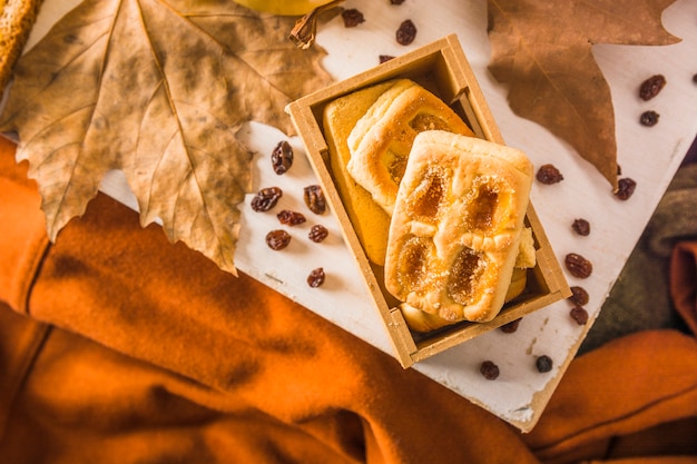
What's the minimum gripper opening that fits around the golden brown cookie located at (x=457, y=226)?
50 millimeters

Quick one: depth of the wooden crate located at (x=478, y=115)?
415 millimeters

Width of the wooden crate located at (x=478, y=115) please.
77 millimeters

